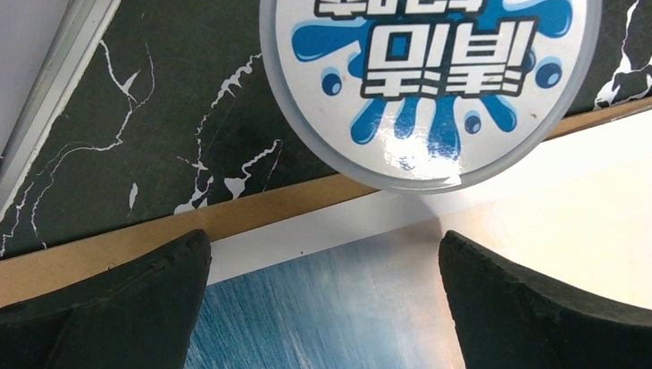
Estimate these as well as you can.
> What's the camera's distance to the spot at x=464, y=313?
~0.120 m
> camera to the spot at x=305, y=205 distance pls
~0.148 m
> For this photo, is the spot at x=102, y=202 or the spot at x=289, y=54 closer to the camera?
the spot at x=289, y=54
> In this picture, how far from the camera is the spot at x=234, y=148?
~0.142 m
